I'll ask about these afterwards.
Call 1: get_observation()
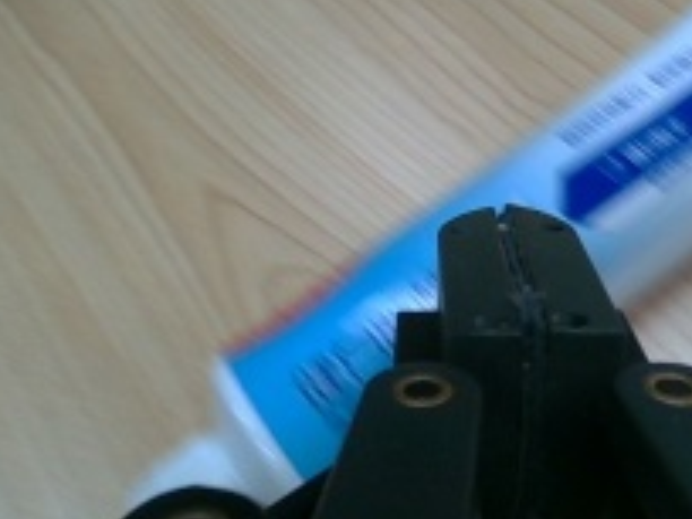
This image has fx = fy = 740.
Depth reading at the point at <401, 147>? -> About 18.5 cm from the camera.
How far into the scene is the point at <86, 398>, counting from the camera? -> Estimated at 17.7 cm.
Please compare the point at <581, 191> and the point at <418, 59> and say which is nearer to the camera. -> That would be the point at <581, 191>.
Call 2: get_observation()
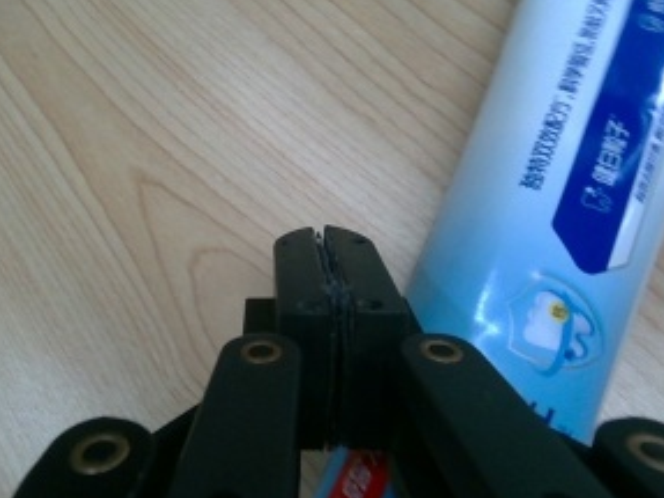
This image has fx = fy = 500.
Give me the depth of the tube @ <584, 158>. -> The tube @ <584, 158> sits about 10.4 cm away.
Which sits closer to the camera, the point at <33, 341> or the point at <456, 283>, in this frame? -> Closer: the point at <456, 283>
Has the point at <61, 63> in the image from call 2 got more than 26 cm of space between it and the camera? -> no
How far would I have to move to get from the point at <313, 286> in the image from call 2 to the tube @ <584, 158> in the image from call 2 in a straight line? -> Close to 6.1 cm.
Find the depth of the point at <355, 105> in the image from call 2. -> I'd estimate 14.0 cm.
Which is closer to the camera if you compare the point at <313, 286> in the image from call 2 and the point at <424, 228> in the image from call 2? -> It's the point at <313, 286> in the image from call 2.
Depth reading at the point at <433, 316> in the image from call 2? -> 8.8 cm.
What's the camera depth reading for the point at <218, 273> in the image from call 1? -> Close to 18.3 cm.
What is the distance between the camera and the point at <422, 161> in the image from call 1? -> 18.2 cm.
